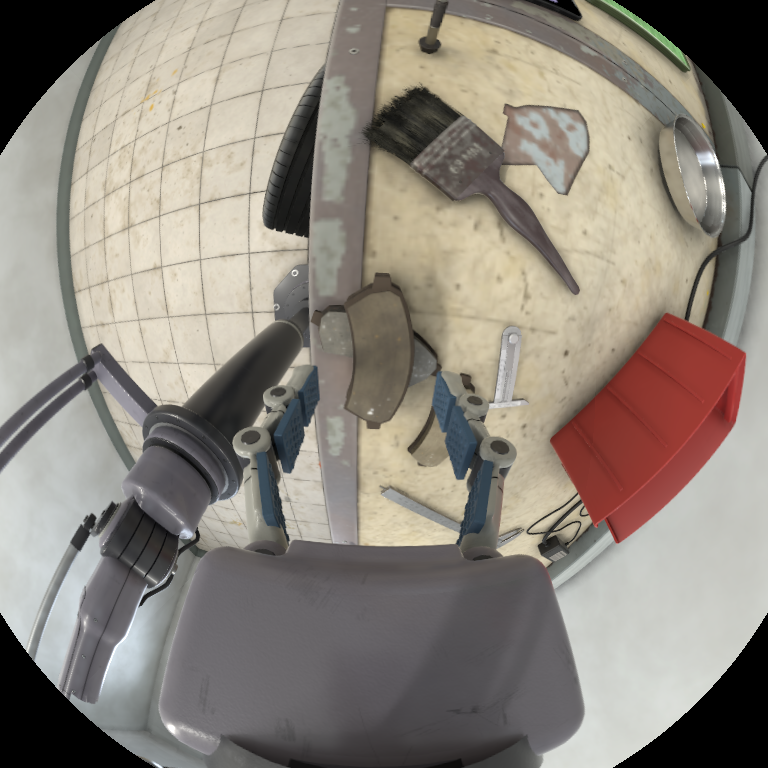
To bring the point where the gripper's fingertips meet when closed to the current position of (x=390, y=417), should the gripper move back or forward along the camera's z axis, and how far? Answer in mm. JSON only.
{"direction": "forward", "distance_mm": 63}

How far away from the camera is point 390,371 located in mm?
181

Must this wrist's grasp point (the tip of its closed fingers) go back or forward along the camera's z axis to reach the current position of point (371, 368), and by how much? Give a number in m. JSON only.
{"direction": "forward", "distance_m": 0.040}

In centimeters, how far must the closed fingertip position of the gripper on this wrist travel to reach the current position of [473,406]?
5.0

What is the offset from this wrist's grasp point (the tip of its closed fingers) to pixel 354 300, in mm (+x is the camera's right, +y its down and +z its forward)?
(-14, -59, 20)

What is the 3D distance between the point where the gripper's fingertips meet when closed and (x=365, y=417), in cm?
6.3

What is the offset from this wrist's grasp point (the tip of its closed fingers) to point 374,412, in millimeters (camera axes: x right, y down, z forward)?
(-3, 13, 58)

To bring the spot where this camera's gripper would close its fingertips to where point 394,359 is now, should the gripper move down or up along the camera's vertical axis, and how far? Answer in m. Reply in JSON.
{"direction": "up", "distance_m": 0.024}

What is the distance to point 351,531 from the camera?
0.356m

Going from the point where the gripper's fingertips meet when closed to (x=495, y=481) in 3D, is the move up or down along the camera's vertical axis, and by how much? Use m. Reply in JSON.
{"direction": "down", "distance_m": 0.024}

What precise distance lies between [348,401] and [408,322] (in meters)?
0.072

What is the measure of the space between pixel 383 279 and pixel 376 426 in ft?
0.359

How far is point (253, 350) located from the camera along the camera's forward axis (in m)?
0.489

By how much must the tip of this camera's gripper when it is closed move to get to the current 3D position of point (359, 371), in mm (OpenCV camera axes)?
(-13, -16, 41)

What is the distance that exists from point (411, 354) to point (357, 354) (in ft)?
0.117

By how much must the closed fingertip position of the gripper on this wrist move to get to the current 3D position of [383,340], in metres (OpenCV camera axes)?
(0.004, -0.036, 0.031)

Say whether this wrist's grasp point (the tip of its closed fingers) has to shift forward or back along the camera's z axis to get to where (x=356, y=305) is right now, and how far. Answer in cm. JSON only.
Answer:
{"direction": "forward", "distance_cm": 1.9}

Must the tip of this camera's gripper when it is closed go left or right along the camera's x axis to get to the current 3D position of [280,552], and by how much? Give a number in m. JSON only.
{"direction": "left", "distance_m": 0.022}

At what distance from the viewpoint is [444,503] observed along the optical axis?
1.062 feet

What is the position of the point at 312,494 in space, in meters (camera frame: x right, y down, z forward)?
(-0.484, 0.748, 1.677)
